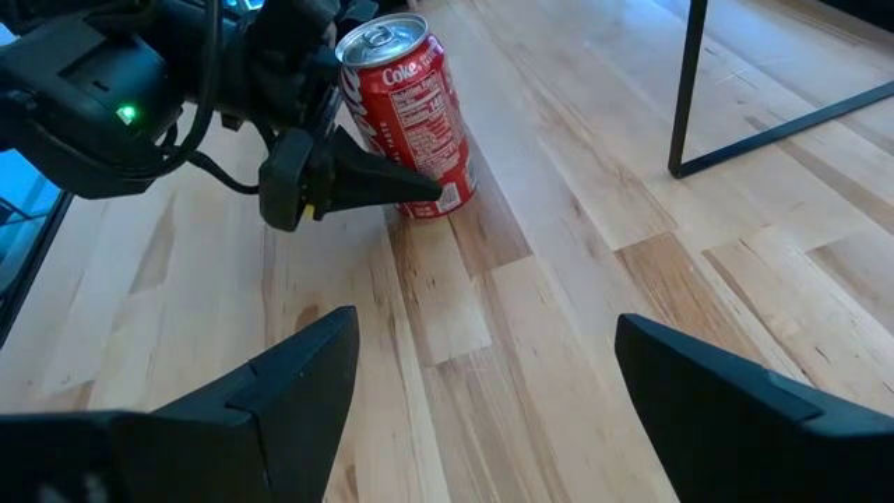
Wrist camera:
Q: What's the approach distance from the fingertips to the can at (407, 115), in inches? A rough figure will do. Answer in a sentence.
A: For the fingertips to be even with the can at (407, 115), the arm must advance 7 in.
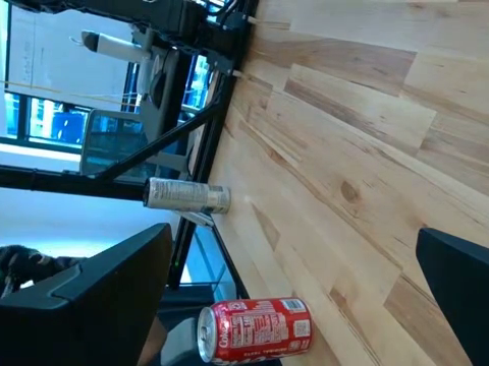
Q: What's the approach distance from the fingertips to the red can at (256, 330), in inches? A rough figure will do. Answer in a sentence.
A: For the fingertips to be even with the red can at (256, 330), the arm must advance 7 in.
